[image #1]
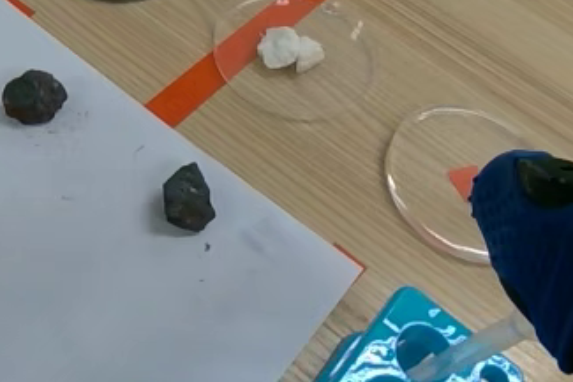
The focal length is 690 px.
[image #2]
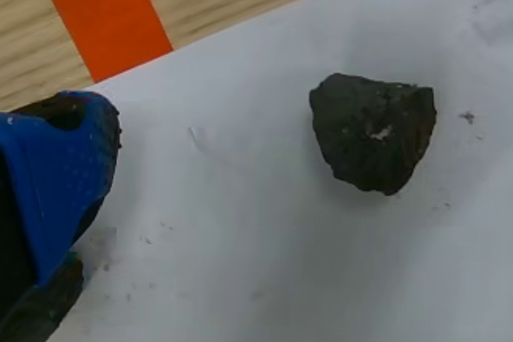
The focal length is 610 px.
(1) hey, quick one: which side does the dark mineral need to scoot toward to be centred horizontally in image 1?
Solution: Right.
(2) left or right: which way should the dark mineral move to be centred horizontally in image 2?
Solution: Left.
